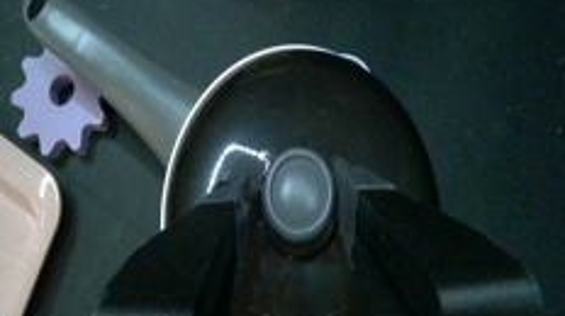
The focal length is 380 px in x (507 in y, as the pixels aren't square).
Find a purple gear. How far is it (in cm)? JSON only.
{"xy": [62, 110], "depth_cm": 18.9}
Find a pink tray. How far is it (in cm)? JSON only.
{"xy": [10, 205], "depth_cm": 18.5}
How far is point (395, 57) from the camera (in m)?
0.202
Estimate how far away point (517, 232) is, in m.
0.182
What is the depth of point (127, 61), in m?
0.179
